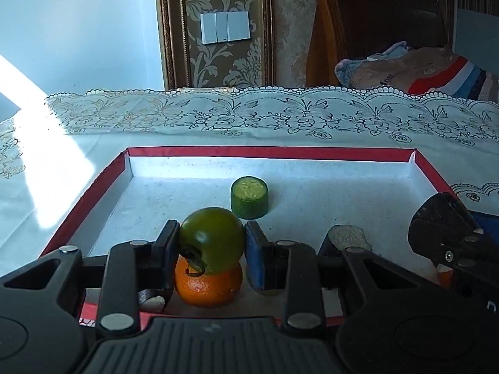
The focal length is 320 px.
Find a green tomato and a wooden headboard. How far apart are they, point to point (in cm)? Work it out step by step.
Green tomato: at (211, 236), depth ≈ 14.2 cm
Wooden headboard: at (363, 14), depth ≈ 118.4 cm
Offset across the image ≈ 91.5 cm
Depth offset = 118.4 − 14.2 = 104.2 cm
Distance = √(offset across the image² + depth offset²) = √(91.5² + 104.2²) = 138.7 cm
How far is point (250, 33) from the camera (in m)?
0.95
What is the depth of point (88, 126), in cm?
49.1
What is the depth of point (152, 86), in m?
0.87
